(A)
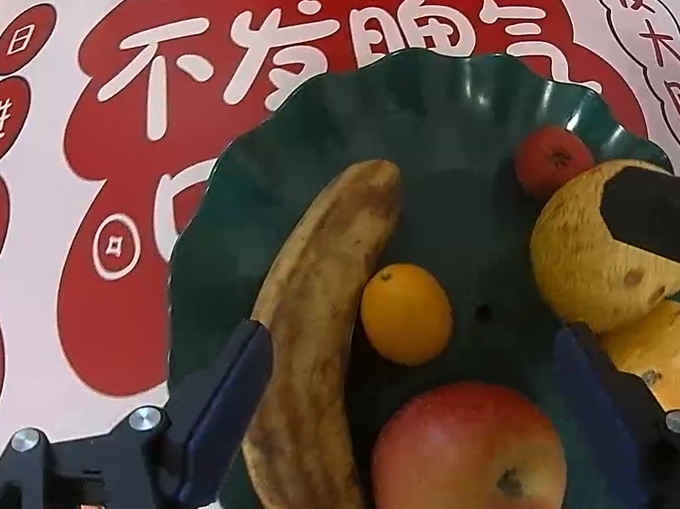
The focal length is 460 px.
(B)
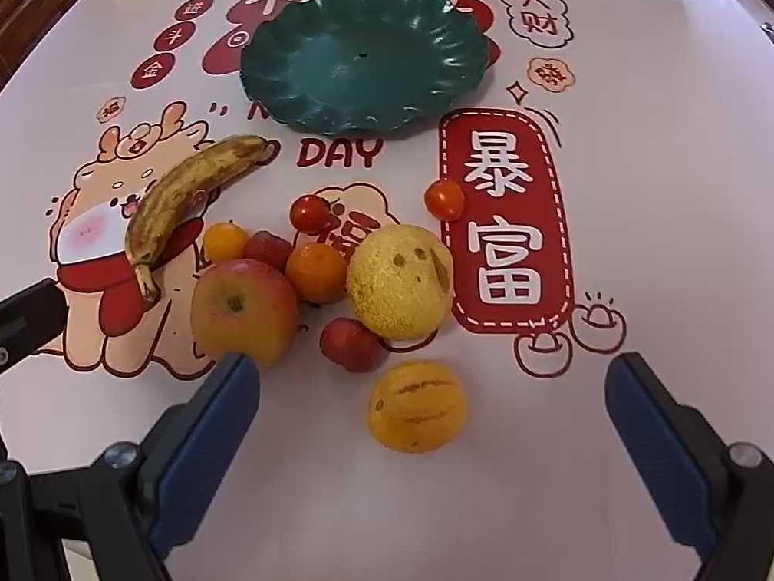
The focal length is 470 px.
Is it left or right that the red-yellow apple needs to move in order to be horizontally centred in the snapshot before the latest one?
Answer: left
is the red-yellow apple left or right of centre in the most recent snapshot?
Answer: left
